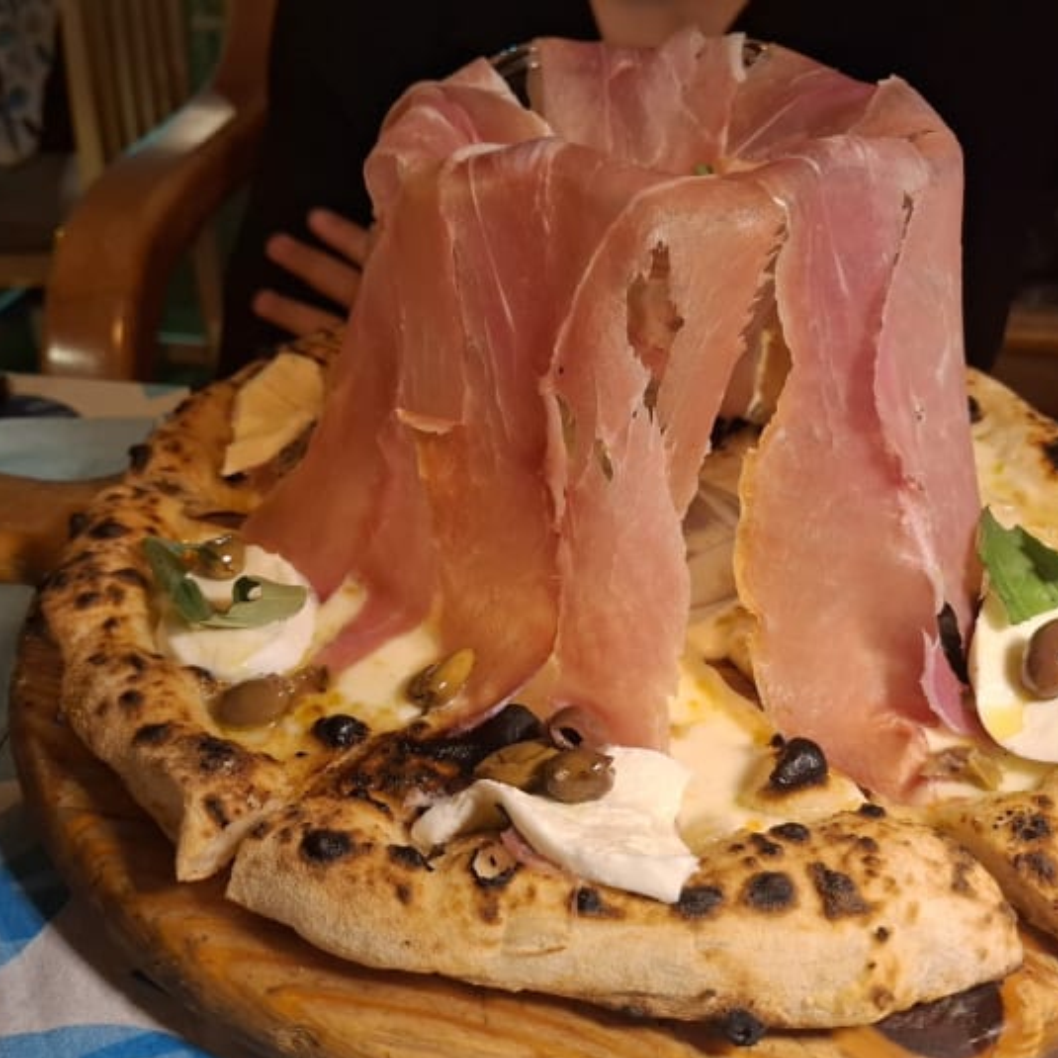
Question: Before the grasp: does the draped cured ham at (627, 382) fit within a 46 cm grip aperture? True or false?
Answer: True

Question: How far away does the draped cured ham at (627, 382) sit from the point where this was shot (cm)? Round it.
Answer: Around 46 cm

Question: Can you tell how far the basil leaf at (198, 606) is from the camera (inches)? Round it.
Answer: Around 19 in

